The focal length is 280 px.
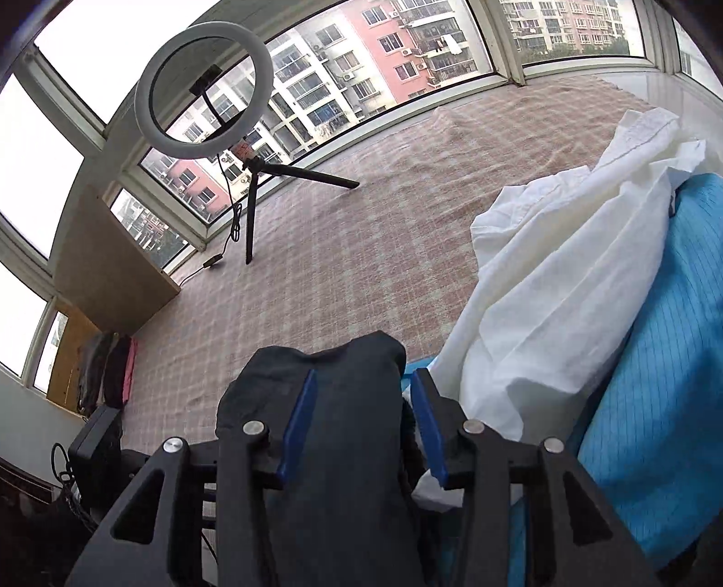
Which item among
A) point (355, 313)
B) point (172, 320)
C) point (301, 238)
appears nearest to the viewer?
point (355, 313)

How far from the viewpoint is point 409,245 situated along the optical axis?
0.309m

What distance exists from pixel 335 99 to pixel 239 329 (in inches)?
19.45

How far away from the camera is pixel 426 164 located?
37.2 cm

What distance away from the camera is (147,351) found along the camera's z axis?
57.5cm

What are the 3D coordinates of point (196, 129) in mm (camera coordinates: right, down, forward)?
(-370, -370, 466)

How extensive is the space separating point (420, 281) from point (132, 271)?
0.733 metres

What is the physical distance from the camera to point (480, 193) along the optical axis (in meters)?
0.295

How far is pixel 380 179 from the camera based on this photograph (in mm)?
407

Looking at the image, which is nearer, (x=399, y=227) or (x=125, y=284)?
(x=399, y=227)

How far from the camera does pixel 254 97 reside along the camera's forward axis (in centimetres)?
33.5

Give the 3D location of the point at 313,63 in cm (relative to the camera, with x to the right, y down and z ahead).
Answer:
(-9.7, -46.4, 41.7)

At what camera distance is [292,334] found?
32.8 centimetres

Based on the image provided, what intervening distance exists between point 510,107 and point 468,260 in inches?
13.80

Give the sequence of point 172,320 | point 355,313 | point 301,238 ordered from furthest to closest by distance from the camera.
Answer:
point 172,320
point 301,238
point 355,313

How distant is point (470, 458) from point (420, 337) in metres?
0.187

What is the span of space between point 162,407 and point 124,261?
0.412 metres

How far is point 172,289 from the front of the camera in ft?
2.011

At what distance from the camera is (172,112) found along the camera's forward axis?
1.268 ft

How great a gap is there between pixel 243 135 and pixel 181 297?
43.2 cm

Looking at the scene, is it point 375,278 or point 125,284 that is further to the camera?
point 125,284

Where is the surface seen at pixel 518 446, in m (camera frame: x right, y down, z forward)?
(0.045, 0.044, 0.062)

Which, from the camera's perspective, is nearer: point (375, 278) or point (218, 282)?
point (375, 278)
